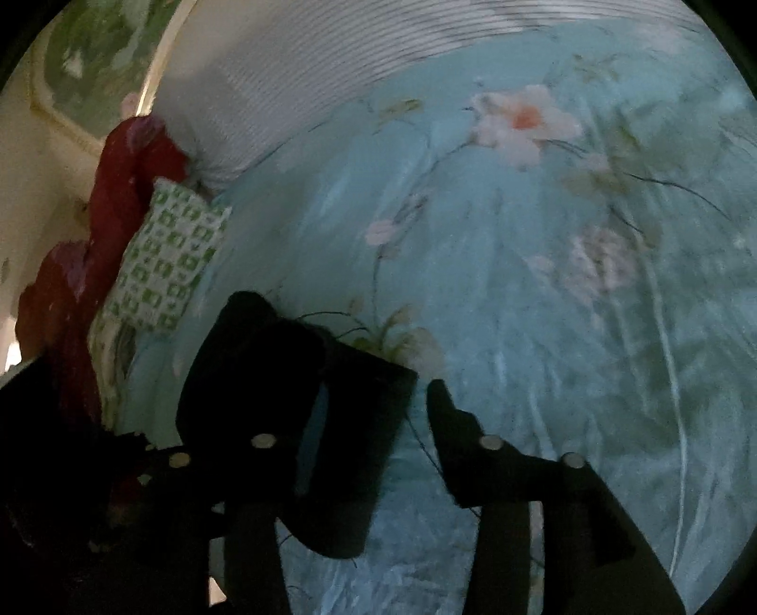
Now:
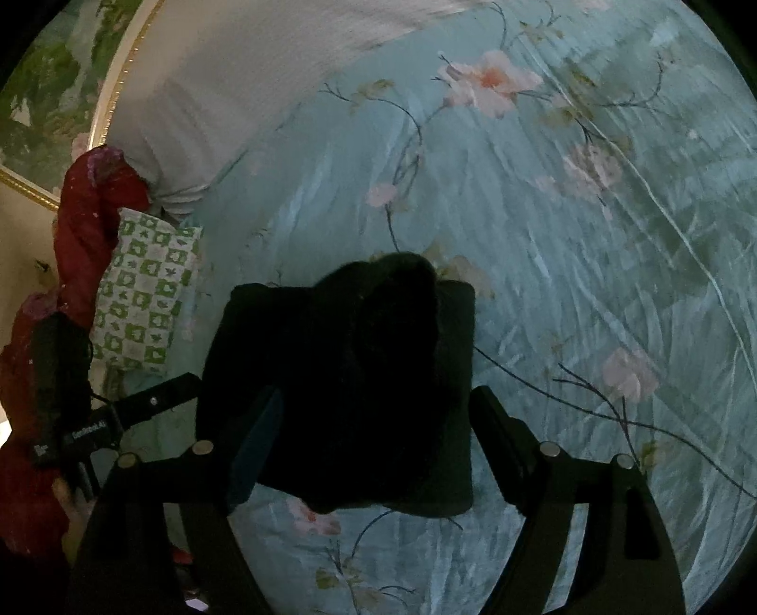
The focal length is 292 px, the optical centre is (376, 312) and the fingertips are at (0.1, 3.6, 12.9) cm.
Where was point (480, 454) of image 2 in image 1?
[386, 515]
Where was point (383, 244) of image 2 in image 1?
[365, 291]
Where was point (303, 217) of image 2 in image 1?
[310, 234]
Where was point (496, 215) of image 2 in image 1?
[475, 291]
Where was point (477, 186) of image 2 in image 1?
[468, 251]
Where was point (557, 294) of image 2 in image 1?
[503, 402]
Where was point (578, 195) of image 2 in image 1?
[572, 290]
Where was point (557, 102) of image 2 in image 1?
[590, 163]
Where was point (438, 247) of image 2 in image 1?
[408, 312]
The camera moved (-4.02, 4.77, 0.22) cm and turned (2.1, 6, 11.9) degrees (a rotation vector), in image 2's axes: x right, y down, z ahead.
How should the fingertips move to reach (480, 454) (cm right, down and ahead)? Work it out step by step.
Match in image 1: (386, 515)
Lens distortion: noticeable, but triangulation still works here
Corrected for the turn = (386, 515) rotated by (-2.1, -6, -11.9) degrees = (399, 527)
Shift in x = 399 - 480 = -81 px
Pixels from centre = 399 - 376 = 23 px
Depth = (focal length * move right - pixels from centre * move ahead) / shift = (292 * (-4.02) - 23 * 0.22) / (-81) = (-1173.84 - 5.06) / (-81) = -1178.9 / (-81) = 14.6 cm
Right of the camera ~ 6.0 cm
Down from the camera ~ 8.2 cm
Offset = (right, down, depth) - fingertips = (6.0, 8.2, 14.6) - (0.1, 3.6, 12.9) = (5.9, 4.6, 1.7) cm
Would closing now pinch that exact spot? no
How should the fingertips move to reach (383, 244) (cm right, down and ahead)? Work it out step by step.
Match in image 1: (365, 291)
Lens distortion: small
Corrected for the turn = (365, 291) rotated by (-2.1, -6, -11.9) degrees = (331, 307)
Shift in y = 307 - 244 = 63 px
Pixels from centre = 307 - 312 = -5 px
Depth = (focal length * move down - pixels from centre * move ahead) / shift = (292 * 4.77 - (-5) * 0.22) / 63 = (1392.84 - (-1.1)) / 63 = 1393.94 / 63 = 22.1 cm
Right of the camera ~ 0.6 cm
Down from the camera ~ -5.3 cm
Offset = (right, down, depth) - fingertips = (0.6, -5.3, 22.1) - (0.1, 3.6, 12.9) = (0.5, -8.9, 9.2) cm
Would closing now pinch that exact spot? no
